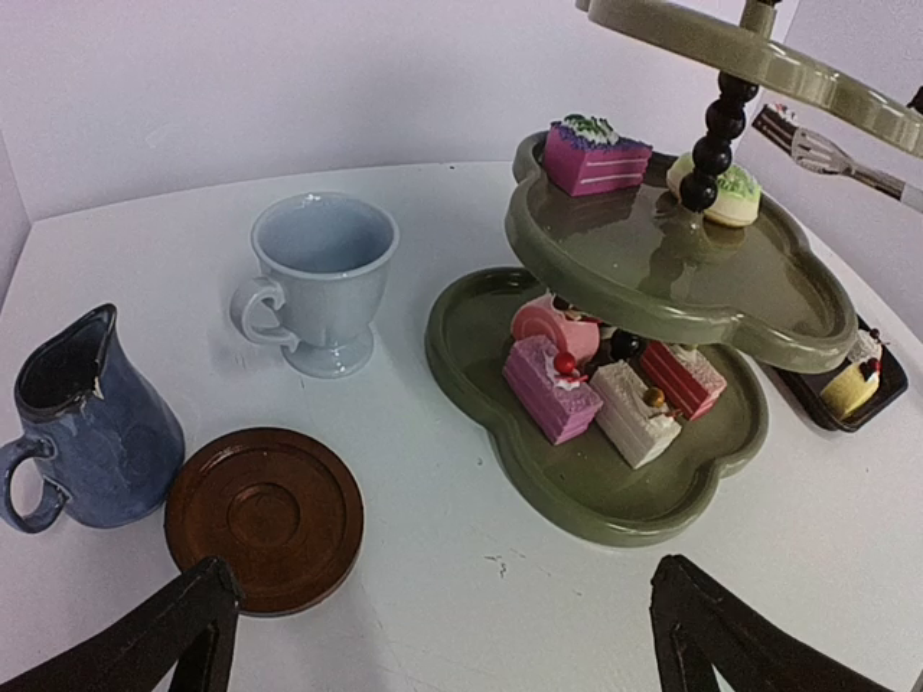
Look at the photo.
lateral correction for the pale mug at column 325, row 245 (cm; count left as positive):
8.0
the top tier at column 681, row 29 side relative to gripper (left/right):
right
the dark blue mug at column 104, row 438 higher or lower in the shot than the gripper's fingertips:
higher
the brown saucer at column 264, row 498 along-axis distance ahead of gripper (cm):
12.5
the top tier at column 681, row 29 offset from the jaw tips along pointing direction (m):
0.108
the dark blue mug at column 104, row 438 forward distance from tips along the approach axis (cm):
9.3
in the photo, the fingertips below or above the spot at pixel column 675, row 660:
above
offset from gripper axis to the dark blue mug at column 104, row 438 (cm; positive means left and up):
(16.6, -4.0)
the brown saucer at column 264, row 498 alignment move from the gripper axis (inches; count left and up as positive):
(4.0, -3.9)
